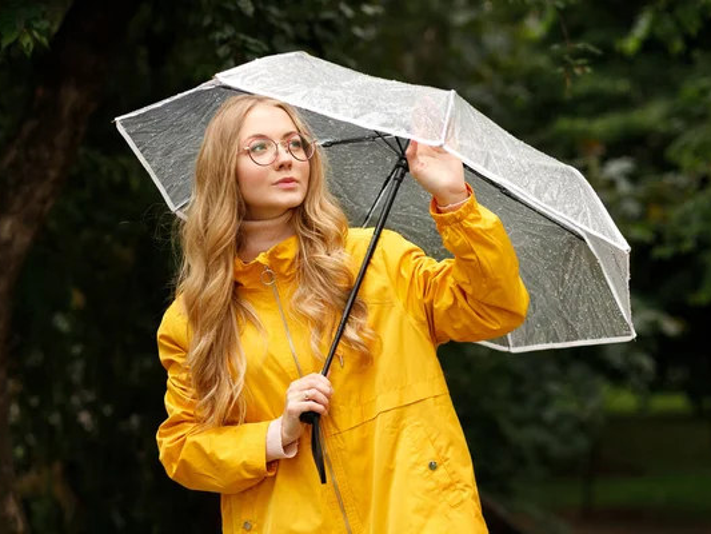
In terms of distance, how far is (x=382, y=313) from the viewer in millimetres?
3277

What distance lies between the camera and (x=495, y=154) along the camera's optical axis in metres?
3.11

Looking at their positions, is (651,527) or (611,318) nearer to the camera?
(611,318)

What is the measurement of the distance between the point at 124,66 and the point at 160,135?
7.33 feet

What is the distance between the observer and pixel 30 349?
697 centimetres

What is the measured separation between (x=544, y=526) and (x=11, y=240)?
427 inches

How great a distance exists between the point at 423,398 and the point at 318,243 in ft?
1.59

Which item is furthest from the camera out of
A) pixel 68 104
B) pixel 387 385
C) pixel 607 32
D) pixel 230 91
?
pixel 607 32

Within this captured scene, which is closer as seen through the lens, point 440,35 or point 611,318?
point 611,318

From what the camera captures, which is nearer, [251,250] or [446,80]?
[251,250]

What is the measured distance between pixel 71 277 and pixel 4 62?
1902 millimetres

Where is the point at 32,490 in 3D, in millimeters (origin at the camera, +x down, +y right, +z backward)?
(1243, -1796, -7406)

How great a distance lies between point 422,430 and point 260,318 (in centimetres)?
50

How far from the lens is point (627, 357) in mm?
10821

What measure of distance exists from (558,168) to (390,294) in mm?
531

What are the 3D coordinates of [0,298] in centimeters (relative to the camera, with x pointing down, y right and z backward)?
(11, -129, -483)

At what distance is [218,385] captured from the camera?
129 inches

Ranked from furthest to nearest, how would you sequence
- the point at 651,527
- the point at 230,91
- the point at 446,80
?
the point at 651,527
the point at 446,80
the point at 230,91

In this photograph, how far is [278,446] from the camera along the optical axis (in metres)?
3.18

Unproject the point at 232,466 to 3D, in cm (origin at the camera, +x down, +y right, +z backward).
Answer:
(48, -30, -322)

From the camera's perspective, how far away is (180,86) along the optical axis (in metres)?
6.45

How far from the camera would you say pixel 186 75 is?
631cm

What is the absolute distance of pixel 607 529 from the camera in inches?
840
